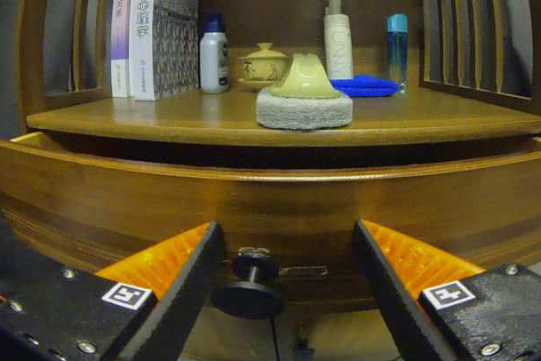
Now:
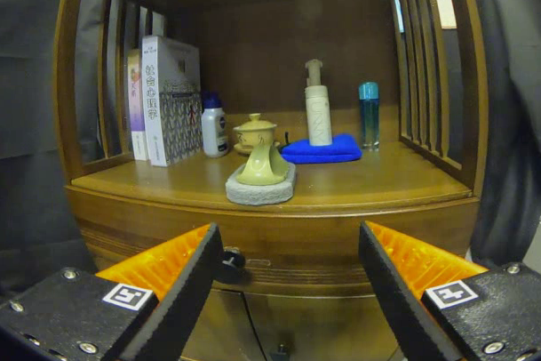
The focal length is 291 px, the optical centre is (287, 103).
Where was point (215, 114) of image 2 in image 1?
[217, 39]
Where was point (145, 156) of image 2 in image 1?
[125, 92]
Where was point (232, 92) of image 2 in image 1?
[233, 23]
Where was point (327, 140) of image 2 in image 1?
[349, 76]
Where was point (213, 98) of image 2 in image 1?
[216, 20]
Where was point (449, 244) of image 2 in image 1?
[528, 185]
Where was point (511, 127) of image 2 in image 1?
hidden
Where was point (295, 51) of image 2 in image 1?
out of view
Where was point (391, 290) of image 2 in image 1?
on the gripper
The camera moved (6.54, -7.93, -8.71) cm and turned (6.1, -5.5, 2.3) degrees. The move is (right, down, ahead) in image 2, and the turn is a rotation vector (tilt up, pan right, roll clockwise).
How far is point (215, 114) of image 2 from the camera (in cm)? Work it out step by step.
Same point in image 1: (217, 39)
Lens distortion: too large to triangulate
Depth: about 51.9 cm
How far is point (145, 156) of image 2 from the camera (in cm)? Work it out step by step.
Same point in image 1: (125, 92)
Lens distortion: too large to triangulate
Depth: about 48.7 cm
